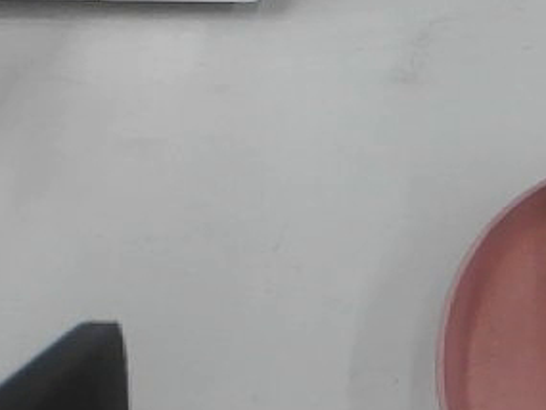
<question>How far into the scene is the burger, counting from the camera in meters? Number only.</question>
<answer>not in frame</answer>
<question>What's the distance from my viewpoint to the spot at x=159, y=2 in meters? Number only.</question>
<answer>0.564</answer>
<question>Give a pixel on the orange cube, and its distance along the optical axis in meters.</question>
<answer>no orange cube in this image</answer>
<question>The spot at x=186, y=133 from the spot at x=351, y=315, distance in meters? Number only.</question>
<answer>0.140</answer>
